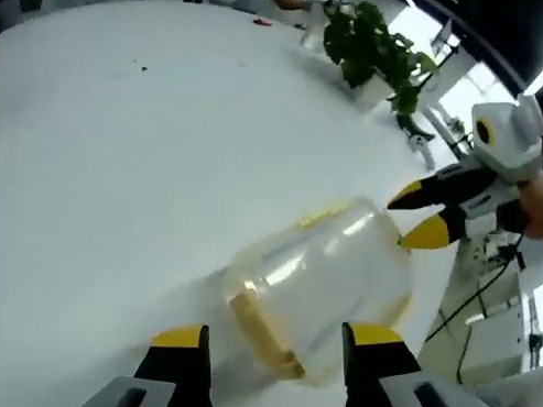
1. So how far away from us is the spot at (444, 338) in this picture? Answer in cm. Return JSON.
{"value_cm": 143.0}
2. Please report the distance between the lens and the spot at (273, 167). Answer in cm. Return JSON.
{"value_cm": 29.5}
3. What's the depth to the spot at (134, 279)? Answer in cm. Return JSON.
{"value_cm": 15.6}
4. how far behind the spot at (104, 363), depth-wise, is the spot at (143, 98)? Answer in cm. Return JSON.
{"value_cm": 15.1}
